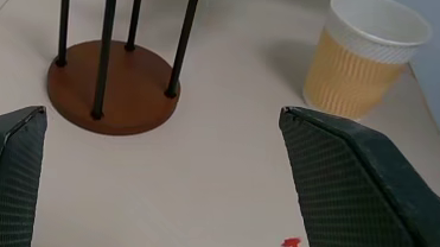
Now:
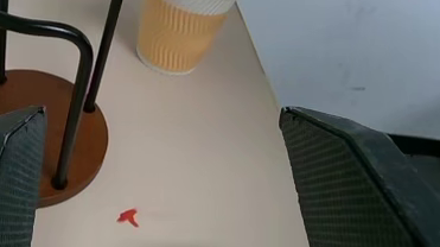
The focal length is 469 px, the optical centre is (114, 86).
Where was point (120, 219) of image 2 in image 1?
[284, 244]
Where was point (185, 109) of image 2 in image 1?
hidden
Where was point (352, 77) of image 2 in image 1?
out of view
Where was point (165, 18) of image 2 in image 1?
[339, 63]
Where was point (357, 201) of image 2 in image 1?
on the gripper
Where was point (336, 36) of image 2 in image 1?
out of view
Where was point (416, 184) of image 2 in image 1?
on the gripper
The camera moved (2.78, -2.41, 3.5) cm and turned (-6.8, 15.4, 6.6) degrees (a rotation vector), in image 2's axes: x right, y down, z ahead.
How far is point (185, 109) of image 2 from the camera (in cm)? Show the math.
Match in image 1: hidden, so can't triangulate
Estimated depth ≈ 34.7 cm
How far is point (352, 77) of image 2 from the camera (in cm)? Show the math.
Match in image 1: out of view, so can't triangulate
Estimated depth ≈ 112.9 cm
